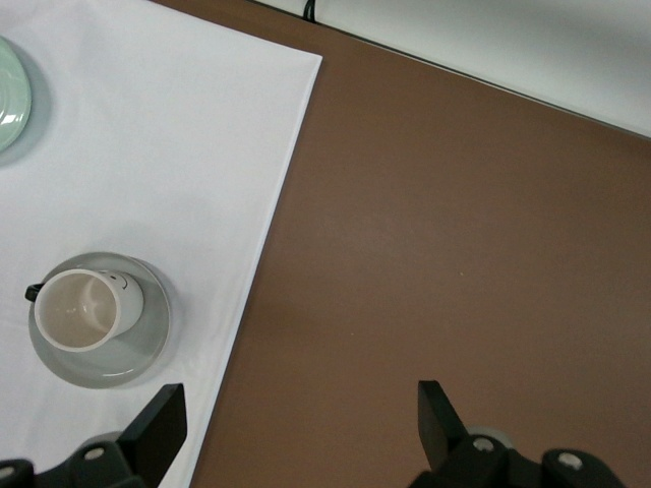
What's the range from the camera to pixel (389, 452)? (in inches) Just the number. 22.1
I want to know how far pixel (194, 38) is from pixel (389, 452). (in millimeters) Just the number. 649
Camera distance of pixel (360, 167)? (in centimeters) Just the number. 55.9
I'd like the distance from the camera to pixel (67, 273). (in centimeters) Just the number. 46.0
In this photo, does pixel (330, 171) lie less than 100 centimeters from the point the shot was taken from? Yes.
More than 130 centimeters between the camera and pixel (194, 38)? No.
